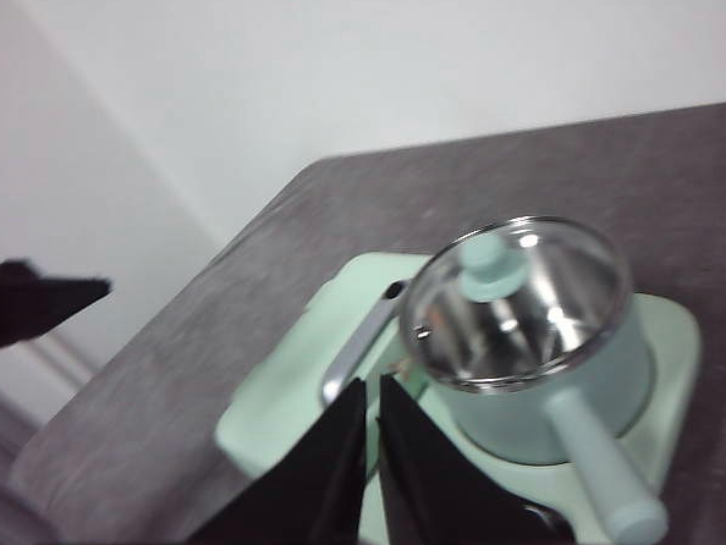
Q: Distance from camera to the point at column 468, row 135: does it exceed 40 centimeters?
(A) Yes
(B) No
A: A
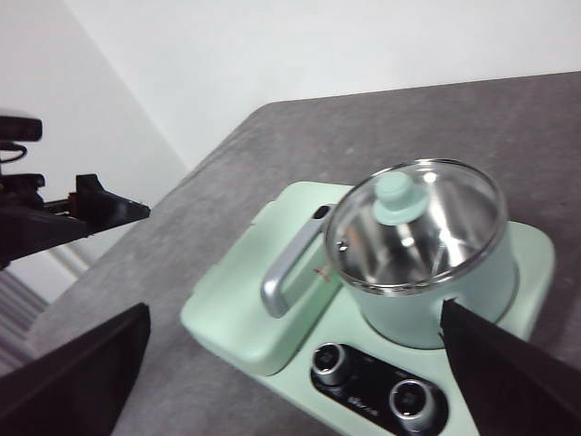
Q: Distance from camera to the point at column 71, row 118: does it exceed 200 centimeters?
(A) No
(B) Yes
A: A
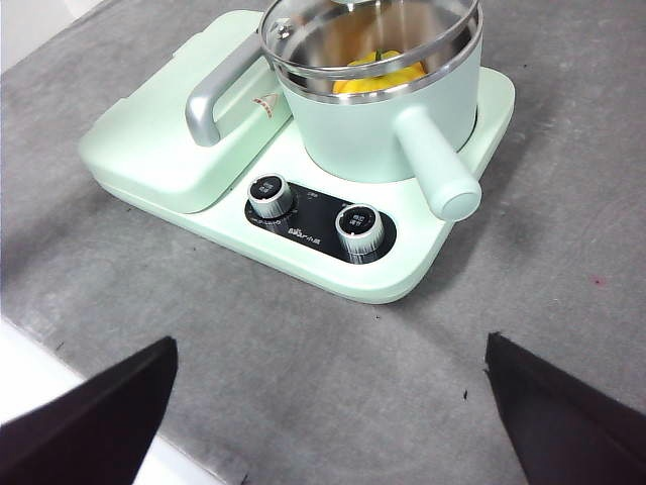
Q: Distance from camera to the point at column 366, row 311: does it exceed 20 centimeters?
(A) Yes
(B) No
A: A
